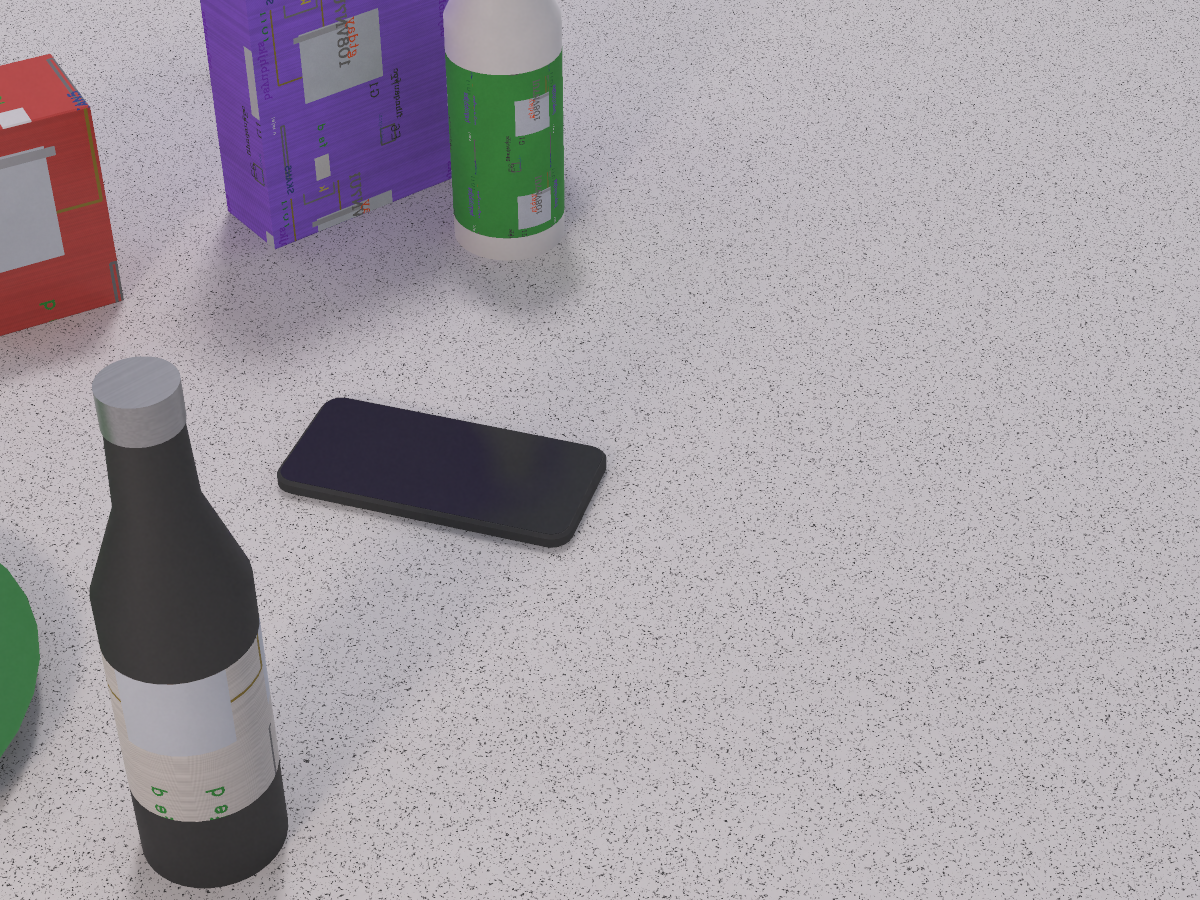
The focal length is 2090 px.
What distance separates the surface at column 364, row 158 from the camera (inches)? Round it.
roughly 48 inches
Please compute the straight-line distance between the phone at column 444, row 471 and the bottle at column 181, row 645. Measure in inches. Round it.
roughly 11 inches
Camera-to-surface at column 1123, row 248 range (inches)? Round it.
roughly 47 inches
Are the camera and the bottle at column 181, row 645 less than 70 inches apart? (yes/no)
yes
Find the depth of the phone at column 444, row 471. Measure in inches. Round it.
roughly 41 inches
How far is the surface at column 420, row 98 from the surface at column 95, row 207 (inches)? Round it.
roughly 8 inches
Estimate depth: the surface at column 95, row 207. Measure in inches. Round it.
roughly 44 inches
